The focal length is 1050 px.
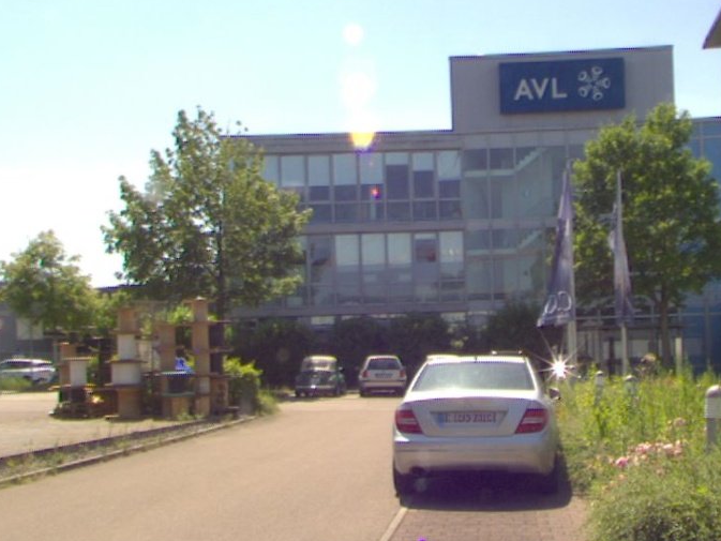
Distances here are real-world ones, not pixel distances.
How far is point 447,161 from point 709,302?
13.4 meters

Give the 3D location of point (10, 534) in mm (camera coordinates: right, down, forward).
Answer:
(-3081, 2238, 9208)

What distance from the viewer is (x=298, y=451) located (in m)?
17.0

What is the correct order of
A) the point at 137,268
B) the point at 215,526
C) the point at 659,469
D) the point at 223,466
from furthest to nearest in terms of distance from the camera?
the point at 137,268, the point at 223,466, the point at 215,526, the point at 659,469

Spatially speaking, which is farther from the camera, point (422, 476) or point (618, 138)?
point (618, 138)

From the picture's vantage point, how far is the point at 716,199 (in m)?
39.5

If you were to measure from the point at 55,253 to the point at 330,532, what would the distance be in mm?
41629

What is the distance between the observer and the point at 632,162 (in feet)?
129

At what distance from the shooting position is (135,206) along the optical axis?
1482 inches

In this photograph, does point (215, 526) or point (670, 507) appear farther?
point (215, 526)

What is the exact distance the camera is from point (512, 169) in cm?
4881

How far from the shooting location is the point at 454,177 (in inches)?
1931

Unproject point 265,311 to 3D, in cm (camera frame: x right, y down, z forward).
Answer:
(-430, 182, 4819)

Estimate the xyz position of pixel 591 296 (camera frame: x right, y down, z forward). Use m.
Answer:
(8.78, 0.94, 39.71)

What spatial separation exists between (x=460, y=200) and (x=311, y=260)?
7.37 m

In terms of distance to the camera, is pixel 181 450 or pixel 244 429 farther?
pixel 244 429

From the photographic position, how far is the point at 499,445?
402 inches

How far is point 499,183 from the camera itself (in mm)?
50808

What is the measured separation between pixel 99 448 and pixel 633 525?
1292 cm

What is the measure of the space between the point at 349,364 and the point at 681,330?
15.3 meters

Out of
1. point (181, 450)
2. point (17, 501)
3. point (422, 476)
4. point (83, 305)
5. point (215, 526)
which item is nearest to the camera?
point (215, 526)

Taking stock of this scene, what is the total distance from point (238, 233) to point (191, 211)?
197 centimetres

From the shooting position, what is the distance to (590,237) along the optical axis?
3925cm
